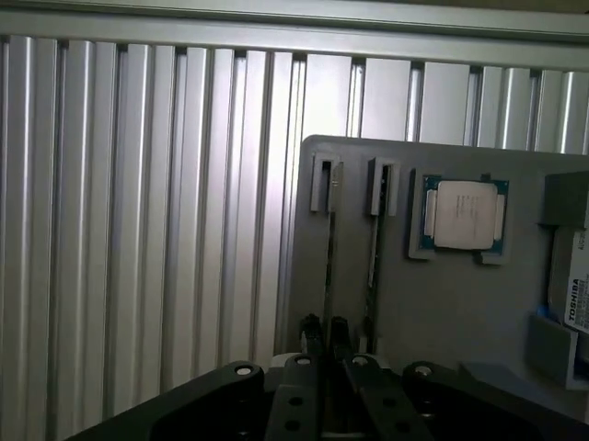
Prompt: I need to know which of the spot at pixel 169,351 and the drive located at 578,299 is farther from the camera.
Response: The spot at pixel 169,351

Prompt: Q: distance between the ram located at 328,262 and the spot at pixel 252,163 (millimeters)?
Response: Approx. 83 millimeters

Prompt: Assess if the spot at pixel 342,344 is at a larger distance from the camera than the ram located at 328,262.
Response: No

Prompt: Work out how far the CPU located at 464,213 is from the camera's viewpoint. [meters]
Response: Approx. 0.222 meters

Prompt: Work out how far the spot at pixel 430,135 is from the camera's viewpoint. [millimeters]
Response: Approx. 242 millimeters

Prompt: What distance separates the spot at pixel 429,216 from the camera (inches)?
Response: Approx. 8.8 inches

